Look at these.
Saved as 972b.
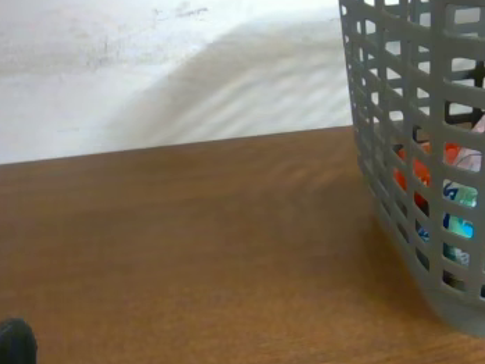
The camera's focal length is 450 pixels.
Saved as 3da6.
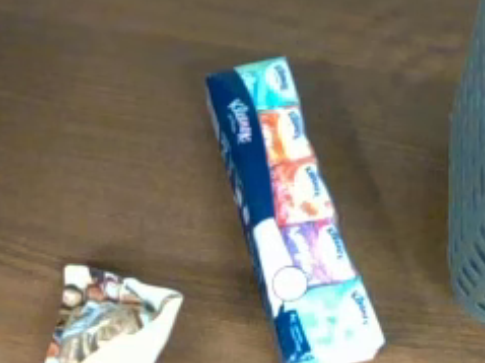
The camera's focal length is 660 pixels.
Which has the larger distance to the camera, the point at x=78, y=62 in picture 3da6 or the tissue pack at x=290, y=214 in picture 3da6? point at x=78, y=62 in picture 3da6
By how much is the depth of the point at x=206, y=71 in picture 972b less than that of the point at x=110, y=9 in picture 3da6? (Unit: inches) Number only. 4.4
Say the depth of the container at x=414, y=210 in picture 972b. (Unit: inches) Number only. 11.1
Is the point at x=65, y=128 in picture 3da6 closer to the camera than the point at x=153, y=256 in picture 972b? no
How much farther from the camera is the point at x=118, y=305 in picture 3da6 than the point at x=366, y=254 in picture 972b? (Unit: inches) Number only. 3.9
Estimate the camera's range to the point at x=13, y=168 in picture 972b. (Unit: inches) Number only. 24.7
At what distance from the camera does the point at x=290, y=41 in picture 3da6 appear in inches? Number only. 26.5
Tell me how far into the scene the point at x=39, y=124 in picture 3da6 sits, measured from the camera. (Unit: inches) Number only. 24.8
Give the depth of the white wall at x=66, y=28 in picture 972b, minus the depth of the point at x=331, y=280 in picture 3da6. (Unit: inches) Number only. 3.1
